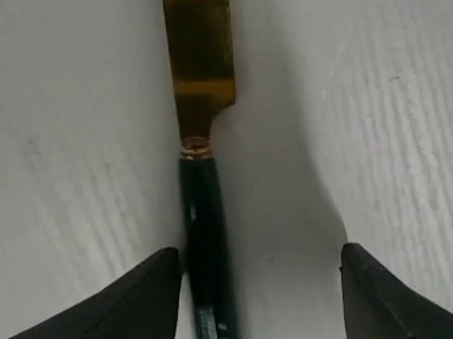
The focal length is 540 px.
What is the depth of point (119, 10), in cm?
13.1
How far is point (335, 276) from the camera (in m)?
0.16
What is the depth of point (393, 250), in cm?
15.6
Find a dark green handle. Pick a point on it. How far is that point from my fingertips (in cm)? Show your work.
Where the fingertips would meet: at (260, 256), depth ≈ 14.9 cm
Dark green handle: at (209, 265), depth ≈ 14.8 cm
Forward = object depth - fingertip depth = 14.8 - 14.9 = -0.1 cm
Right of the fingertips ≈ -1.4 cm
Down from the fingertips ≈ 0.2 cm
Straight-line distance = √(forward² + right² + down²) = √((-0.1)² + (-1.4)² + 0.2²) = 1.4 cm
